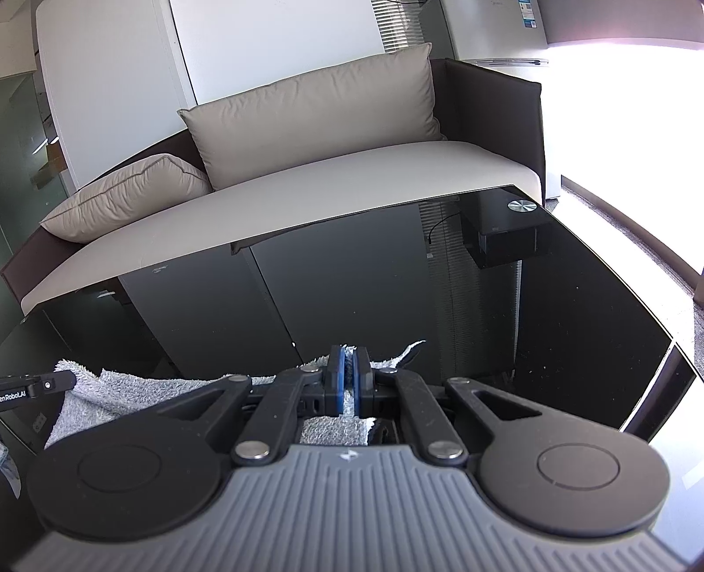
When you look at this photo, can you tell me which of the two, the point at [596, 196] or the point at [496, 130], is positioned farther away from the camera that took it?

The point at [596, 196]

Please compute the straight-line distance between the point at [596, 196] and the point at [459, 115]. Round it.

Approx. 78 centimetres

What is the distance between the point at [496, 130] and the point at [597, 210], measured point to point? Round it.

Approx. 84 centimetres

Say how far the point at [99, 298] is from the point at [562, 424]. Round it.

Approx. 67 centimetres

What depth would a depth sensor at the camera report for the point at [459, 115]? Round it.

Approx. 102 centimetres

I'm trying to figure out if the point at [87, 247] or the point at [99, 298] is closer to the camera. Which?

The point at [99, 298]

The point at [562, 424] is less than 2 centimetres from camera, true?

No

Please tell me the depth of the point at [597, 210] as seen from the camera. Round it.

Approx. 115 centimetres

